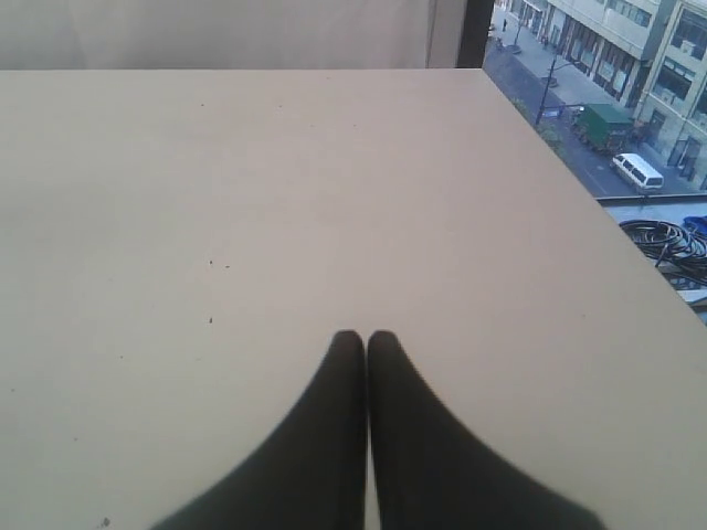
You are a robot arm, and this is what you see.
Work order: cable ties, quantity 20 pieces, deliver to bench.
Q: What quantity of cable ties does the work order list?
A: The work order lists 20 pieces.
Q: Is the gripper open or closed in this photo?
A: Closed, or nearly so
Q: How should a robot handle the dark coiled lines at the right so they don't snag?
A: Lift slowly, keeping the coil together
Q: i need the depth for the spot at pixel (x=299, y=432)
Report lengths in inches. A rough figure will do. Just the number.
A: 3
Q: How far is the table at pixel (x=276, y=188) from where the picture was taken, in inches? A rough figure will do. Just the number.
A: 20
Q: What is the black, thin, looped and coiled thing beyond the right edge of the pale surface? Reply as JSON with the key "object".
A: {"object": "coiled cable"}
